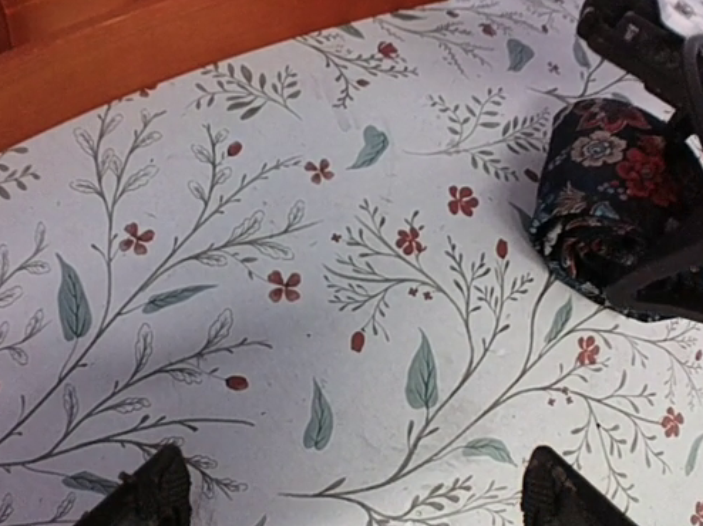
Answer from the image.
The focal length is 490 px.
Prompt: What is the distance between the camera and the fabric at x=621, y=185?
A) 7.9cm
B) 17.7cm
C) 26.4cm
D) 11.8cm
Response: B

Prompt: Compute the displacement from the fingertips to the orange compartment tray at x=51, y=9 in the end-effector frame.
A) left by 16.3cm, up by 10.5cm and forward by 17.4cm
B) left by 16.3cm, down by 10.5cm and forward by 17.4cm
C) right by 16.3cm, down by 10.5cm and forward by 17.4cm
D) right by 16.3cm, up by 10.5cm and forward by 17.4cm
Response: A

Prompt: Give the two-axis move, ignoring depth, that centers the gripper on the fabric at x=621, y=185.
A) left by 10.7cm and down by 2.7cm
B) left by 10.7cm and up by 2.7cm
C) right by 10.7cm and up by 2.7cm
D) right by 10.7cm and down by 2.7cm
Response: C

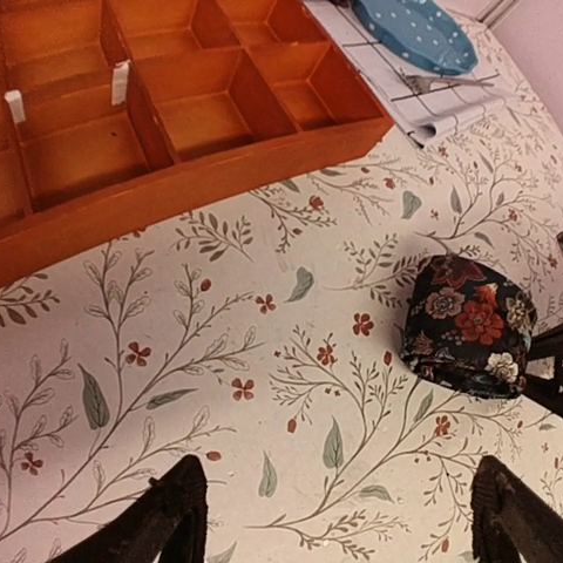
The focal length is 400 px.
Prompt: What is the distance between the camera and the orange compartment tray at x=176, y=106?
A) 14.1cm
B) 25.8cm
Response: B

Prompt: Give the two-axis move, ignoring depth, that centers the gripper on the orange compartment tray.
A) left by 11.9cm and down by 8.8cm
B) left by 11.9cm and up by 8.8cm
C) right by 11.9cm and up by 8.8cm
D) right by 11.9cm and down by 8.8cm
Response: B

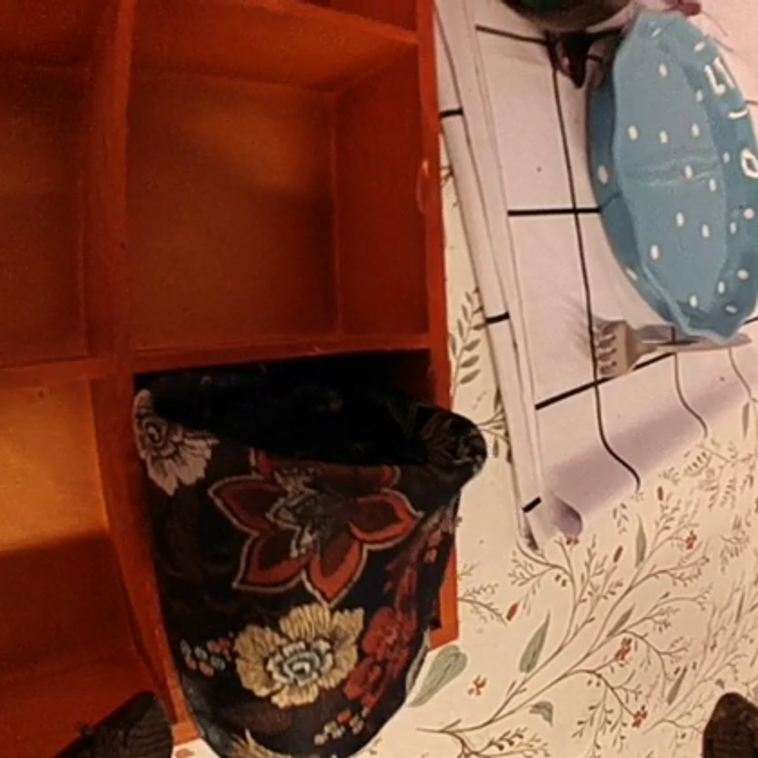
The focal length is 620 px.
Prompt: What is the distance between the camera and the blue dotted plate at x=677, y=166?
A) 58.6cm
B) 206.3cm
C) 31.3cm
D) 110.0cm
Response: C

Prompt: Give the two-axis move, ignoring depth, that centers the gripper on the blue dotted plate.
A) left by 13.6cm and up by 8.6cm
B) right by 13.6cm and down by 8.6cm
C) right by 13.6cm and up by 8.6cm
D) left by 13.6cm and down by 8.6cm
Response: C

